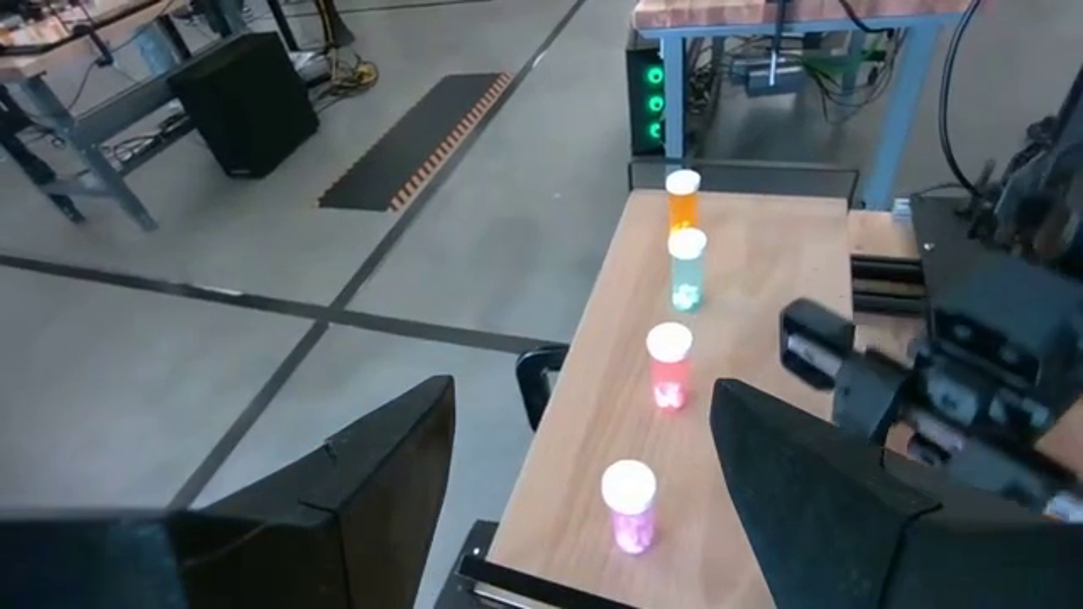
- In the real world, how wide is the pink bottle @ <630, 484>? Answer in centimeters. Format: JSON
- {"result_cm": 2.0}
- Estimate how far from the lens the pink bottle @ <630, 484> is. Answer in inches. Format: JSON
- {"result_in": 10.7}
